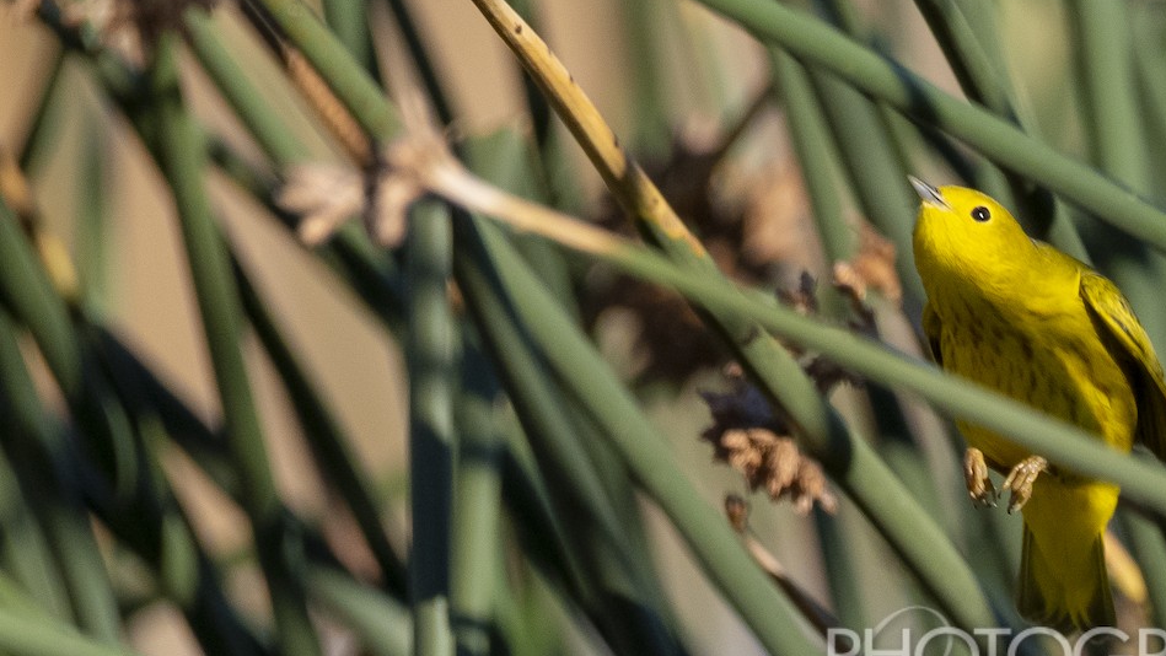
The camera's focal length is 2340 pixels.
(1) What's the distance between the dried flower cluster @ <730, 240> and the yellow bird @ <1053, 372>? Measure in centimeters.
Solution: 10.2 centimeters
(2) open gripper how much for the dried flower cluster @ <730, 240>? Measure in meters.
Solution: 0.048 meters
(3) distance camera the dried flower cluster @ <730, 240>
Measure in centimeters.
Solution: 61.9 centimeters
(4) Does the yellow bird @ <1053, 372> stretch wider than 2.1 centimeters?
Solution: yes
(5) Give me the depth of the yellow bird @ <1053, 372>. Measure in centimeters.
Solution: 56.4 centimeters
